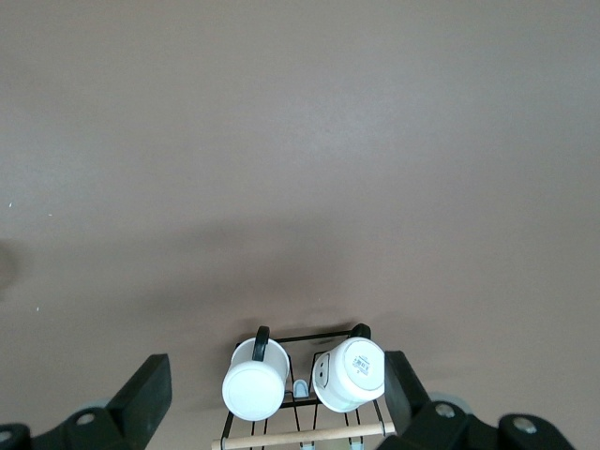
(1) Guess the length of the cup at x=259, y=367.
Solution: Around 11.6 cm long.
(2) how wide the cup at x=259, y=367 is?
Solution: 8.1 cm or so.
